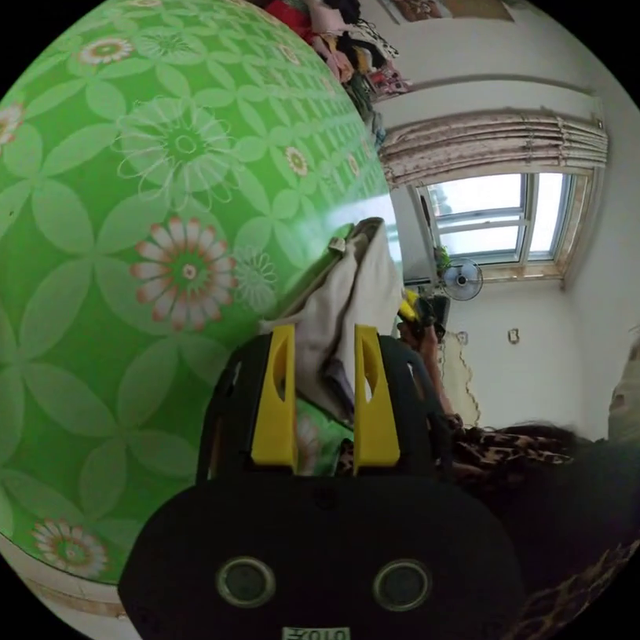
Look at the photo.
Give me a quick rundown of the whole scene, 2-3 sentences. A black gripper with yellow jaws is over a bright green surface with a flower pattern, with a light-colored piece of fabric at the jaws. A person in a leopard-like print is on the right, near another yellow and black device. Behind them are white walls, a window with a gathered curtain above it, a fan, and a heap of clothes at the top.
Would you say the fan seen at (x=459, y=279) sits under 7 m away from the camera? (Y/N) Y
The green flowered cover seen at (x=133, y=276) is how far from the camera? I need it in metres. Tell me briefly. Its depth is about 0.14 m.
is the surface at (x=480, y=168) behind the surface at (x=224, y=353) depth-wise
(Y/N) Y
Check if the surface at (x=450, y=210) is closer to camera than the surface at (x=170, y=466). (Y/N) N
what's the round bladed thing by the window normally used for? It's a fan, used to move air and cool people down.
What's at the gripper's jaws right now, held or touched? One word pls Fabric
